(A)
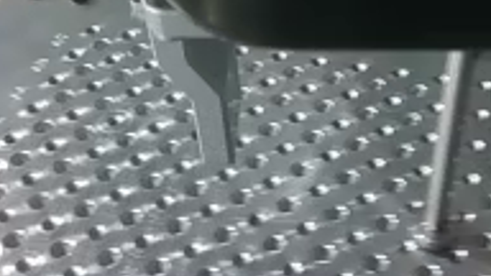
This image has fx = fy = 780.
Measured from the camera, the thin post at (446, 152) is twenty-six centimetres away.
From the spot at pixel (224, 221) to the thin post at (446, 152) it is ten centimetres.
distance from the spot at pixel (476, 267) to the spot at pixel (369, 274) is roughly four centimetres
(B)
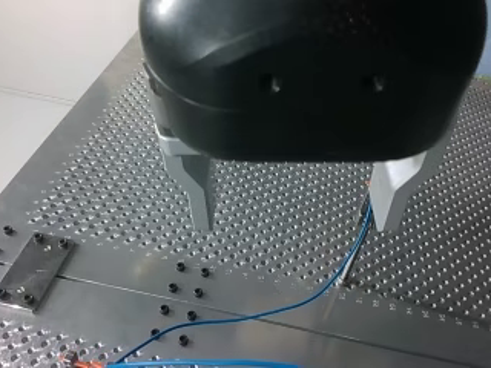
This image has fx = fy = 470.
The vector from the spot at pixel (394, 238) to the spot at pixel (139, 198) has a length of thirty-five centimetres.
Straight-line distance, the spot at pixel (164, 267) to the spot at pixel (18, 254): seventeen centimetres.
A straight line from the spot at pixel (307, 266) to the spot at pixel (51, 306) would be thirty centimetres long.
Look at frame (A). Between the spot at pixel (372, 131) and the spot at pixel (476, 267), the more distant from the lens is the spot at pixel (372, 131).
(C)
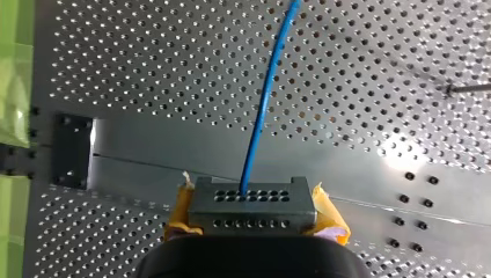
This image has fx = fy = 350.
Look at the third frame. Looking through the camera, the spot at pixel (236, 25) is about forty-four centimetres away.
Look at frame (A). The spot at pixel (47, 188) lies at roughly thirty-three centimetres from the camera.
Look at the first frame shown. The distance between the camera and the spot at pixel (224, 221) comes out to thirty-one centimetres.
